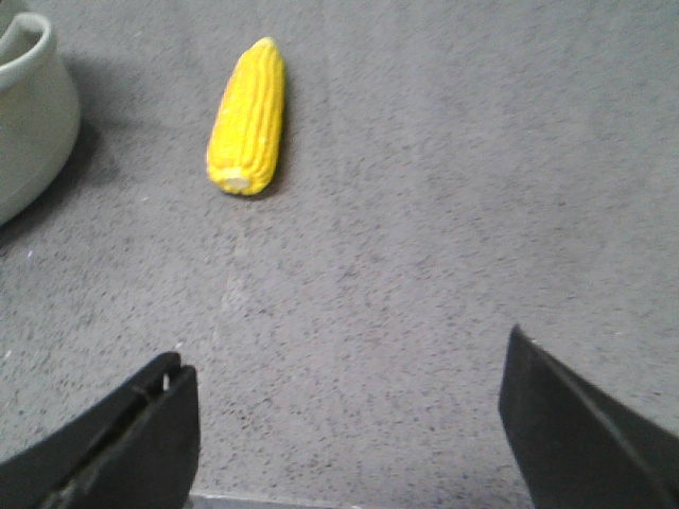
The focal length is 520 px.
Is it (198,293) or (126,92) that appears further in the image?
(126,92)

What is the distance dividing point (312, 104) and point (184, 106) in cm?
11.6

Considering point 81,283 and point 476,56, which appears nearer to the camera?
point 81,283

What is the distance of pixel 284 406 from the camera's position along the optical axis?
30.5 centimetres

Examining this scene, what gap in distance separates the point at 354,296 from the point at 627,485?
28.1 centimetres

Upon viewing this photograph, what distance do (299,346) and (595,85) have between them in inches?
14.08

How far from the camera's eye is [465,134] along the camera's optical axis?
43.8 cm

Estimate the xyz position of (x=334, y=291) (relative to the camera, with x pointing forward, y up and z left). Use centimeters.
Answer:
(35.1, -3.3, 0.1)

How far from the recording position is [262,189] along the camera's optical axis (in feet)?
1.341

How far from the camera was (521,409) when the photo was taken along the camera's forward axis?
10.4 centimetres

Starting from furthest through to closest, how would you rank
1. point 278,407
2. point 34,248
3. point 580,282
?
1. point 34,248
2. point 580,282
3. point 278,407

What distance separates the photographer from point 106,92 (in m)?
0.487

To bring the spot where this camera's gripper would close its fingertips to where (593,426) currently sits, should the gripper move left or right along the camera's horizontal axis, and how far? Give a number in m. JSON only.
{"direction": "right", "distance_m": 0.036}

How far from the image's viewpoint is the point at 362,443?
29.1cm

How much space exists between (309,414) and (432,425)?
0.230ft

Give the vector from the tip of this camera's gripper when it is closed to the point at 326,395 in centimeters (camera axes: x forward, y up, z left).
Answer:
(19.2, -5.8, 0.9)

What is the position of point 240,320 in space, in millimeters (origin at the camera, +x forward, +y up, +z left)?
(340, -51, 62)

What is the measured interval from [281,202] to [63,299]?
16.4cm

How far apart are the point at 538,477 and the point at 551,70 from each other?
467 mm

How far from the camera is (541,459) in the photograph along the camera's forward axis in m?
0.096

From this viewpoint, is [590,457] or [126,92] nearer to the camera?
[590,457]

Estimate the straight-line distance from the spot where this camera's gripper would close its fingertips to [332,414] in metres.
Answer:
0.197

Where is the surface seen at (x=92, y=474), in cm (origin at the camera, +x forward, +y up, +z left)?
(7.3, -3.2, 3.4)

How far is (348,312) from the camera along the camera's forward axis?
341 millimetres

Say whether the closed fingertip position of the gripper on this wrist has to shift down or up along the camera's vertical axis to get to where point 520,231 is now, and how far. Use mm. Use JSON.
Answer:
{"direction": "up", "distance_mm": 39}

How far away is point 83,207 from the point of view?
403 millimetres

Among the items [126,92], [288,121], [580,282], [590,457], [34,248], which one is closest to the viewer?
[590,457]
